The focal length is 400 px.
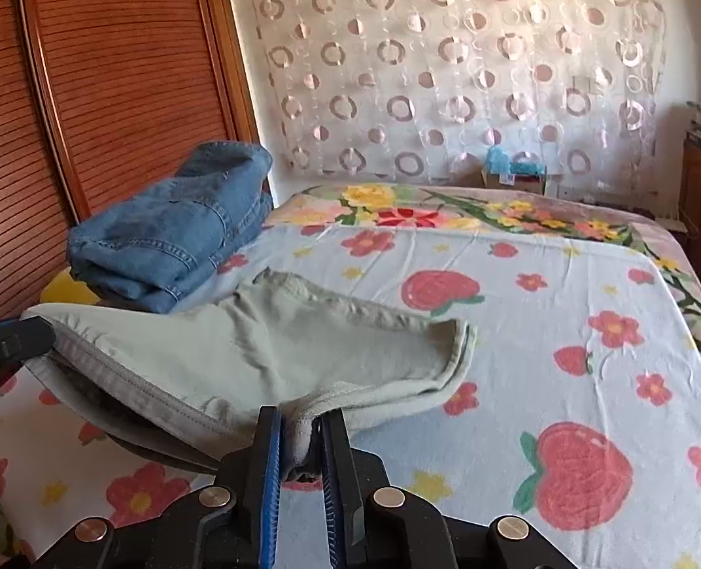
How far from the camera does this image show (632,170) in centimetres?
169.2

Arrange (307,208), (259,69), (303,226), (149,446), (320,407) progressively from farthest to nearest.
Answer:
1. (259,69)
2. (307,208)
3. (303,226)
4. (149,446)
5. (320,407)

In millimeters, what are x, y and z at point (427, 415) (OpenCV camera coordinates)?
(54, 88, 264)

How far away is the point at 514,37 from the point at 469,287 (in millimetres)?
1903

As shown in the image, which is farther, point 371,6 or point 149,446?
point 371,6

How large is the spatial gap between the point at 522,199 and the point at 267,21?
172.1 centimetres

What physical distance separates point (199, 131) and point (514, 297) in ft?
3.990

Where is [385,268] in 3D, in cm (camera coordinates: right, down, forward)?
(3.9, -1.8, 44.7)

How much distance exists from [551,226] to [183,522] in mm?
1336

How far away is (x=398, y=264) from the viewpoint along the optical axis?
0.450 meters

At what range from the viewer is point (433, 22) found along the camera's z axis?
5.705 feet

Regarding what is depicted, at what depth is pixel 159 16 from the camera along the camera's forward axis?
3.221 ft

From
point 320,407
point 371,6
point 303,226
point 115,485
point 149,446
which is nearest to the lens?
point 320,407

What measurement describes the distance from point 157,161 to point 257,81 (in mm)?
1403

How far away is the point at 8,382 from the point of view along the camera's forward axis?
33.6cm

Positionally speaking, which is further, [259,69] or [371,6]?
[259,69]

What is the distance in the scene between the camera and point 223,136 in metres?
1.366

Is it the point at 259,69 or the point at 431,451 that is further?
the point at 259,69

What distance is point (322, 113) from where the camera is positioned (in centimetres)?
221.0

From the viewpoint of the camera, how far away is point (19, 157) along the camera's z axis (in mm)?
693

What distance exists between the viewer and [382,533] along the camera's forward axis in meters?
0.071

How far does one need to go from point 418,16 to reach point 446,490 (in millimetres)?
2170

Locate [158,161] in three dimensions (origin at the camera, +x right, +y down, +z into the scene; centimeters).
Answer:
(-56.6, -38.4, 109.4)
